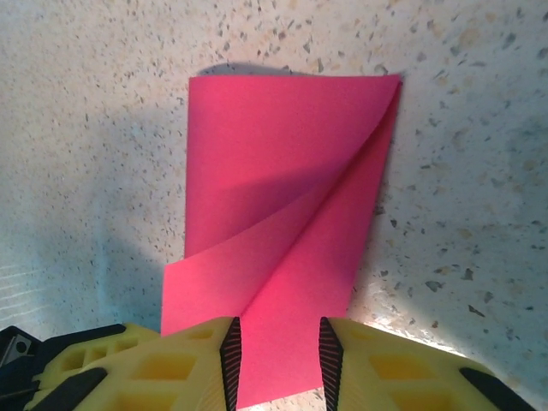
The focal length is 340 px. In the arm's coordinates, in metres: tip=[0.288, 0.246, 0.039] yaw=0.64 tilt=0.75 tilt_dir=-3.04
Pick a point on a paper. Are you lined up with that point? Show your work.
Paper: at (282, 171)
Where the gripper would land, going straight down: (335, 300)
Error right in the picture ≈ -0.020 m
Error up in the picture ≈ 0.045 m
Picture right, in the arm's axes = (cos(yaw), sin(yaw)) = (cos(0.64), sin(0.64)) = (0.802, 0.597)
Picture up, in the arm's axes = (-sin(yaw), cos(yaw)) = (-0.597, 0.802)
Move = error right * picture right + error up * picture up = -0.020 * (0.802, 0.597) + 0.045 * (-0.597, 0.802) = (-0.043, 0.024) m
New position = tip + move = (0.288, 0.246) + (-0.043, 0.024) = (0.245, 0.270) m
Distance to move = sqrt((-0.043)^2 + 0.024^2) = 0.049 m
Lined up (within 0.02 m)? 0.049 >= 0.02, so no
